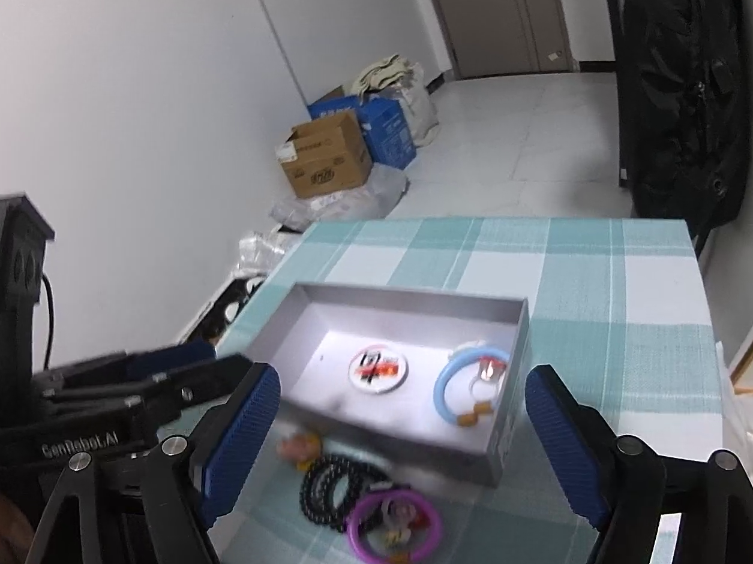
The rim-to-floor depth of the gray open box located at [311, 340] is 60 mm.
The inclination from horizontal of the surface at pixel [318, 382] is 1°.
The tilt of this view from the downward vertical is 52°.
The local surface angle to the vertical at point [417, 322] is 4°.
